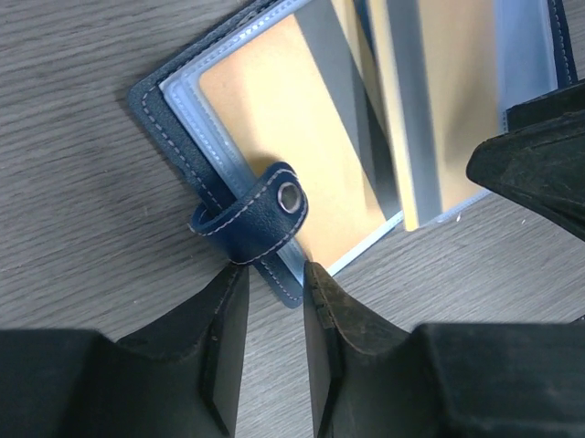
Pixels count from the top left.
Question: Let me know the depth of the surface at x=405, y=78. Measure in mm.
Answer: 138 millimetres.

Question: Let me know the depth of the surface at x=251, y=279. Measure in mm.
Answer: 155 millimetres.

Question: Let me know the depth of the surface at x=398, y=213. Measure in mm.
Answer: 159 millimetres.

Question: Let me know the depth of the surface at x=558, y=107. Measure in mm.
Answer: 144 millimetres.

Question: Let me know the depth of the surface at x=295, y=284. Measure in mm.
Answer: 150 millimetres.

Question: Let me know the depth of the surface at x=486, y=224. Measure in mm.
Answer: 203 millimetres.

